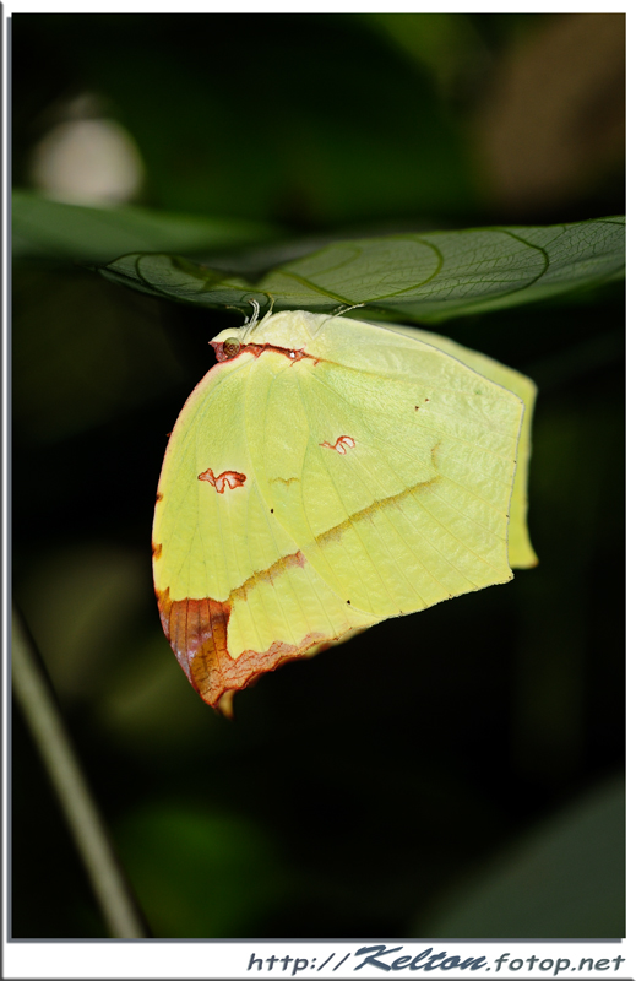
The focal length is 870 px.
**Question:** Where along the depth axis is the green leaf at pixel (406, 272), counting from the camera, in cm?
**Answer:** Its depth is about 7.1 cm.

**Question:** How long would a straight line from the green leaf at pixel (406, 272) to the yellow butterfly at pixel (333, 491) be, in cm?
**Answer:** Around 2.6 cm, point to point.

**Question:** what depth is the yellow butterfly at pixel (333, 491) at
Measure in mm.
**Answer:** It's about 89 mm away.

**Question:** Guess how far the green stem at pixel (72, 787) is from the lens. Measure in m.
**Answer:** Looks like 0.085 m.

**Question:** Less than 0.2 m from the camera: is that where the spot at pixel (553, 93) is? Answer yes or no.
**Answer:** Yes

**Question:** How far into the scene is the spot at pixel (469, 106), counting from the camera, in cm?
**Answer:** Its depth is about 12.5 cm.

